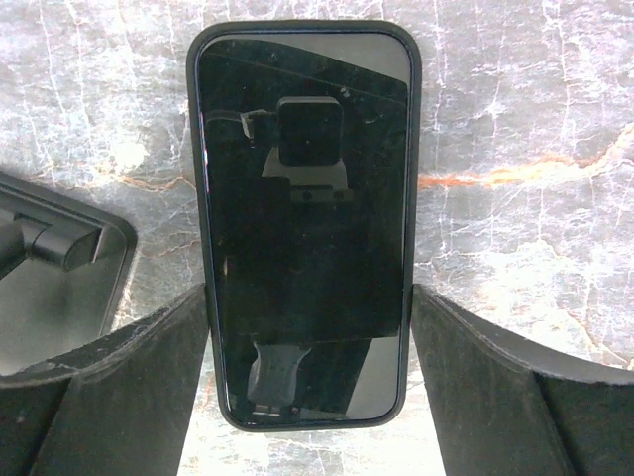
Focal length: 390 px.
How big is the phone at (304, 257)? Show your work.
Actual size ≈ 15.1 cm
Opposite edges: (304, 21), (304, 428)
Apparent size = 428 - 21 = 407 px
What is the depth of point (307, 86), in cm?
12.3
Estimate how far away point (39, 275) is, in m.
0.141
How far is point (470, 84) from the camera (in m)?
0.136
